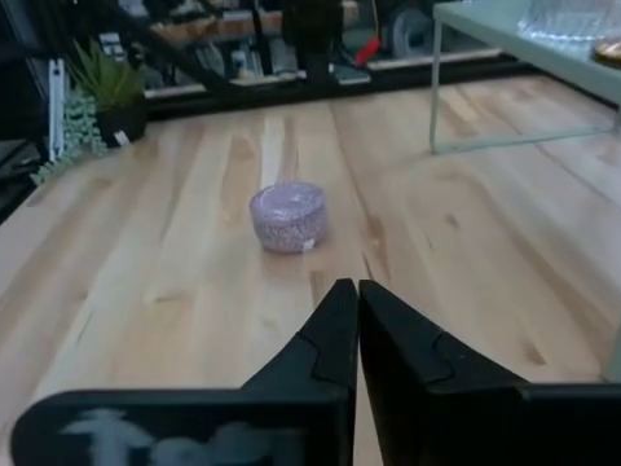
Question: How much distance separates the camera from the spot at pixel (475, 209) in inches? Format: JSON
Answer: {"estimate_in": 14.8}

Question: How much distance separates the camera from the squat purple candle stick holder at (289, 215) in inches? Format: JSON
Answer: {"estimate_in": 13.0}

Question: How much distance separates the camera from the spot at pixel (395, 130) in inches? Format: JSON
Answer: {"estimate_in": 21.3}

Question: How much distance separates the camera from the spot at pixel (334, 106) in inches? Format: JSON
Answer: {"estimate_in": 25.4}

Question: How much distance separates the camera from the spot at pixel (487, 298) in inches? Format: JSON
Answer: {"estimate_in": 11.3}

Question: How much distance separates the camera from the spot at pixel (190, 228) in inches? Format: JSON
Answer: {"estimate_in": 15.9}

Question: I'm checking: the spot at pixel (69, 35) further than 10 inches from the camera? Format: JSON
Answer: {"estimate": true}

